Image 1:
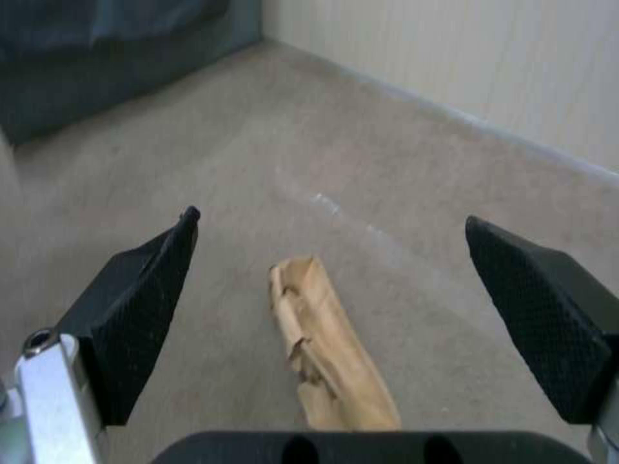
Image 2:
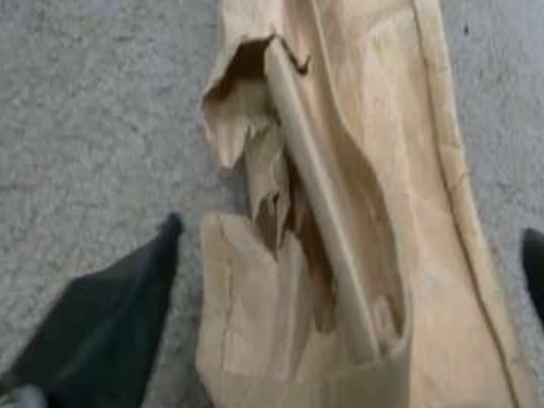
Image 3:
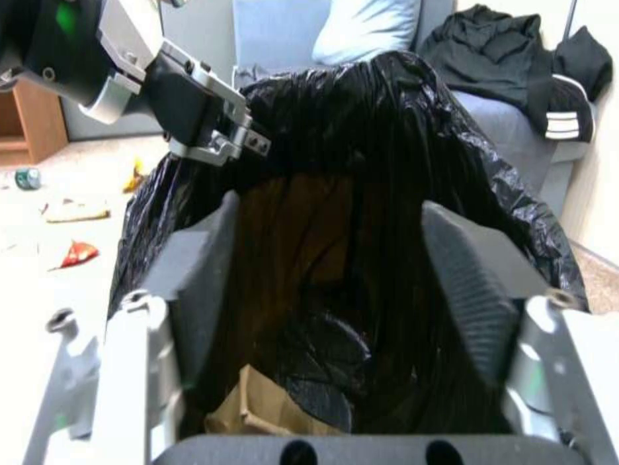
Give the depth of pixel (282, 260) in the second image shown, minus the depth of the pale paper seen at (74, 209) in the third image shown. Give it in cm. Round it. -92cm
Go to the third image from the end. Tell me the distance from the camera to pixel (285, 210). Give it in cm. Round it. 47cm
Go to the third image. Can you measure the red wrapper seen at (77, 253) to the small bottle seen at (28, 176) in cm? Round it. 60cm
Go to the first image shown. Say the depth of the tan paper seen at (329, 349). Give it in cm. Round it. 28cm
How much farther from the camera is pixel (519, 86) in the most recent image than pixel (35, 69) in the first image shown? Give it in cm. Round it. 21cm
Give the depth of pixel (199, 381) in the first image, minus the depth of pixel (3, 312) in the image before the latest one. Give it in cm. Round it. 18cm
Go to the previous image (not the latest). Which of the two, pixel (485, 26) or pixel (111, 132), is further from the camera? pixel (485, 26)
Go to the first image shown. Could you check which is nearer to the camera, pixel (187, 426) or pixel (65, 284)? pixel (187, 426)
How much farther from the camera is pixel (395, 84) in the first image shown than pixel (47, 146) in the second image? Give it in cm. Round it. 63cm
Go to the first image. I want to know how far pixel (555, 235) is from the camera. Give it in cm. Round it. 46cm
